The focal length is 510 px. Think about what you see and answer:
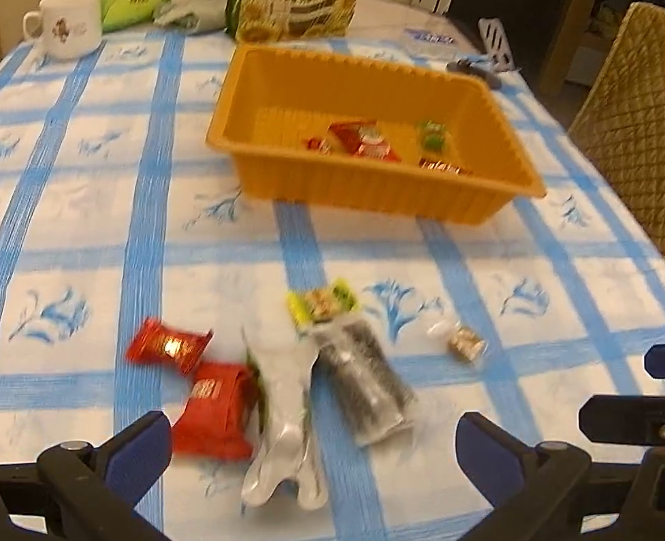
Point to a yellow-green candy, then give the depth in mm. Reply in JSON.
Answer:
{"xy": [321, 304], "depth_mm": 340}

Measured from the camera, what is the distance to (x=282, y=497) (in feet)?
0.84

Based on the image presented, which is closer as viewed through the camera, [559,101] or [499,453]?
[499,453]

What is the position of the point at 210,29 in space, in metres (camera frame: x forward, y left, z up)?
(0.664, 0.173, 0.351)

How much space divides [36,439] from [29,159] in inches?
11.55

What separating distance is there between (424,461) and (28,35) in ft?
2.23

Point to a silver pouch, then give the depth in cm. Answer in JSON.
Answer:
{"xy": [284, 416], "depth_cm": 26.5}

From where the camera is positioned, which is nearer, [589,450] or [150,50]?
[589,450]

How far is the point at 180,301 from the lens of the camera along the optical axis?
1.099ft

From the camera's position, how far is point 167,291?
33.9 cm

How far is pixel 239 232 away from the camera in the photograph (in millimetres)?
391

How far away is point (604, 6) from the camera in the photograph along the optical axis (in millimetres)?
2769

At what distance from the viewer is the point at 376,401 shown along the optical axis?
0.28 m

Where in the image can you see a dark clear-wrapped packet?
(365,385)

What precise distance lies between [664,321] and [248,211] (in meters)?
0.40

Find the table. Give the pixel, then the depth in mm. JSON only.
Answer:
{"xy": [22, 219], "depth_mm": 364}

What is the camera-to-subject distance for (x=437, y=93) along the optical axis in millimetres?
530

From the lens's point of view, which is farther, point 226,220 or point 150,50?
point 150,50

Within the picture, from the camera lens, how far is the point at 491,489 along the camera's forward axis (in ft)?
0.34

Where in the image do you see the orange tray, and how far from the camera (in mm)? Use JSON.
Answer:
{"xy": [382, 188], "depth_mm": 405}

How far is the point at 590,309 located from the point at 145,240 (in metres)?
0.37

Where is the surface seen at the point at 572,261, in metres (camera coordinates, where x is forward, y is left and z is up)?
(0.441, -0.225, 0.011)
